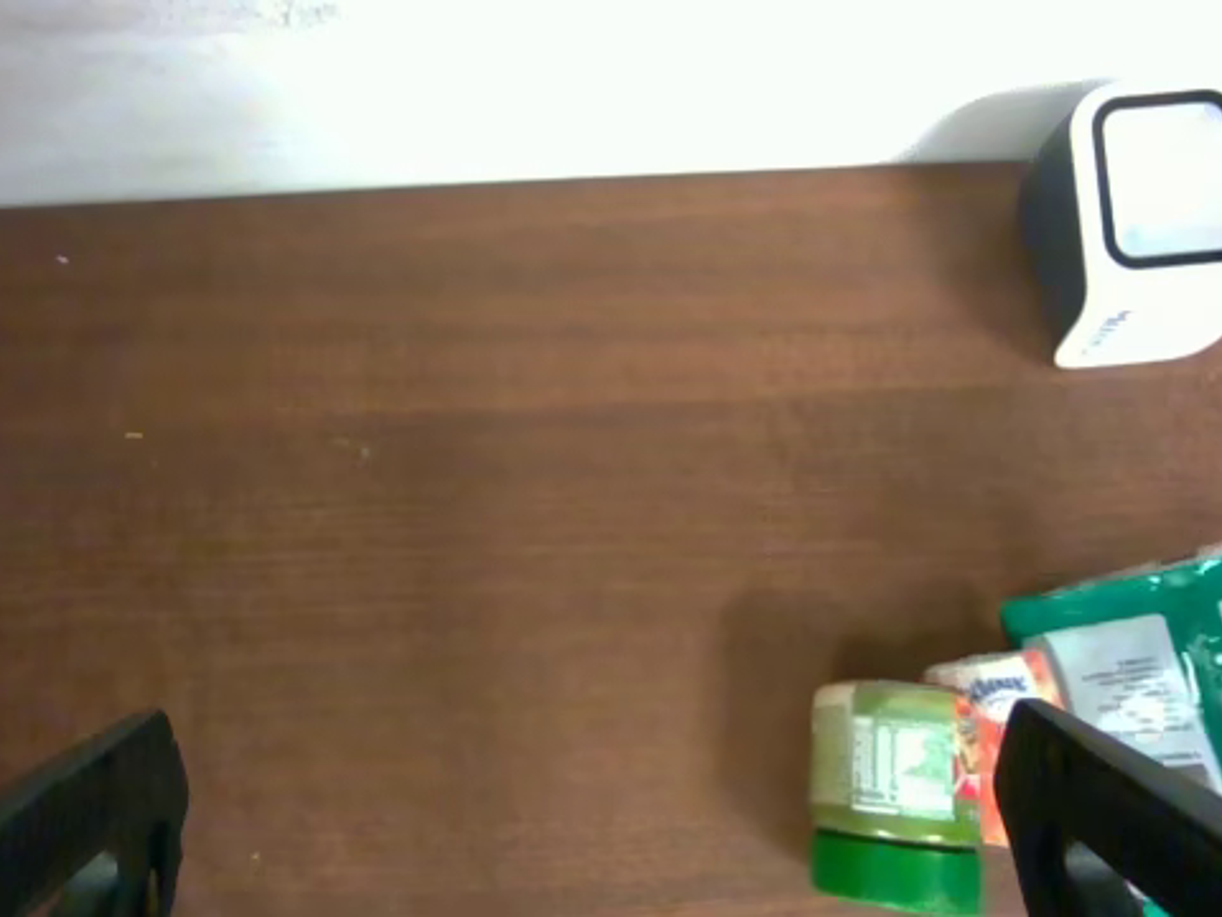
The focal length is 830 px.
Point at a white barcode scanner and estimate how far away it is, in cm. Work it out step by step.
Location: (1139, 212)
Opposite edges: (1125, 84), (1155, 360)
Apparent size = √((1155 - 1125)² + (360 - 84)²) = 278 px
Actual size ≈ 14.2 cm
Depth = focal length × actual size / apparent size = 830 × 14.2 / 278 = 42.4 cm
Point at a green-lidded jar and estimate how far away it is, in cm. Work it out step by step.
Location: (889, 801)
Opposite edges: (810, 798), (973, 798)
Apparent size = 973 - 810 = 163 px
Actual size ≈ 6.2 cm
Depth = focal length × actual size / apparent size = 830 × 6.2 / 163 = 31.6 cm
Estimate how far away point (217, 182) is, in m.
0.488
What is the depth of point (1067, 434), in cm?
43.8
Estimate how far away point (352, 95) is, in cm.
43.0
